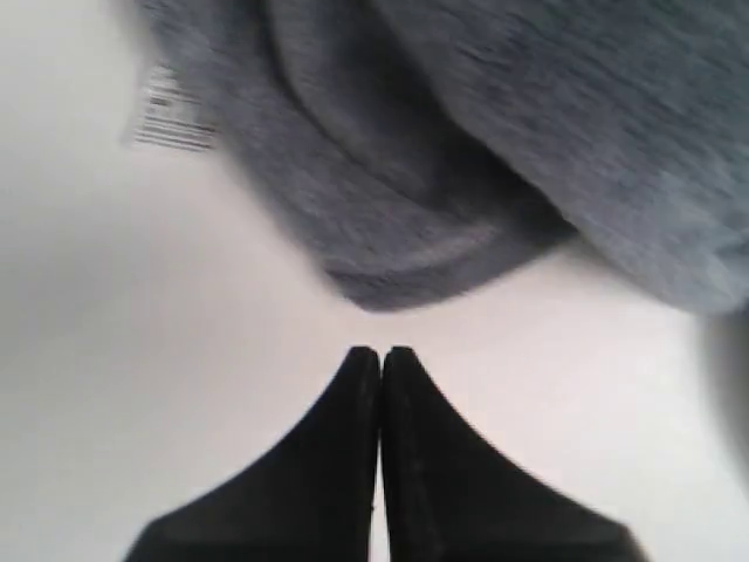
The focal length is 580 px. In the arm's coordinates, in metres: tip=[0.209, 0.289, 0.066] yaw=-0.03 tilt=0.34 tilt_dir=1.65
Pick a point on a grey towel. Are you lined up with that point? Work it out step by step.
Grey towel: at (386, 120)
Where the gripper would land: (382, 353)
Offset right in the image ≈ -0.001 m
Offset up in the image ≈ 0.072 m
Image right, in the arm's axes = (cos(yaw), sin(yaw)) = (cos(-0.03), sin(-0.03)) = (1.000, -0.030)
Image up, in the arm's axes = (-sin(yaw), cos(yaw)) = (0.030, 1.000)
Move = offset right × image right + offset up × image up = -0.001 × (1.000, -0.030) + 0.072 × (0.030, 1.000) = (0.001, 0.072) m
Target = tip + move = (0.209, 0.289) + (0.001, 0.072) = (0.210, 0.361) m
Distance to move = √(0.001² + 0.072²) = 0.072 m
Lined up (within 0.02 m)? 0.072 ≥ 0.02, so no
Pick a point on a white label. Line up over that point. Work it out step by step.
White label: at (172, 120)
Where the gripper would land: (382, 353)
Offset right in the image ≈ -0.074 m
Offset up in the image ≈ 0.078 m
Image right, in the arm's axes = (cos(yaw), sin(yaw)) = (cos(-0.03), sin(-0.03)) = (1.000, -0.030)
Image up, in the arm's axes = (-sin(yaw), cos(yaw)) = (0.030, 1.000)
Move = offset right × image right + offset up × image up = -0.074 × (1.000, -0.030) + 0.078 × (0.030, 1.000) = (-0.072, 0.080) m
Target = tip + move = (0.209, 0.289) + (-0.072, 0.080) = (0.137, 0.369) m
Distance to move = √((-0.072)² + 0.080²) = 0.108 m
Lined up before moving (within 0.02 m)? 0.108 ≥ 0.02, so no
